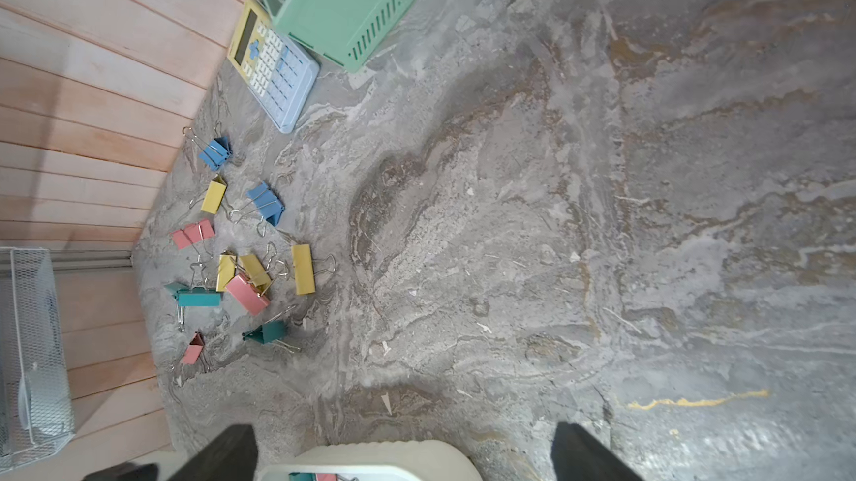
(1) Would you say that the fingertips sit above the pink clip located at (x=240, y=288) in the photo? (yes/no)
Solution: No
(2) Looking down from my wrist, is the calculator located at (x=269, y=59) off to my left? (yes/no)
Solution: Yes
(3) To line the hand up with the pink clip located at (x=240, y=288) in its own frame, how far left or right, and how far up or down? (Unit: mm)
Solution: 210 left and 133 down
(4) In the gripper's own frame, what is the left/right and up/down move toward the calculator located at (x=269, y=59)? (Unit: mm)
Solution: 160 left and 105 up
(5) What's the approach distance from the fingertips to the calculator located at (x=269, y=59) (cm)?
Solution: 36.9
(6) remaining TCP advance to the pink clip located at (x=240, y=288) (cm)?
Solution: 28.6
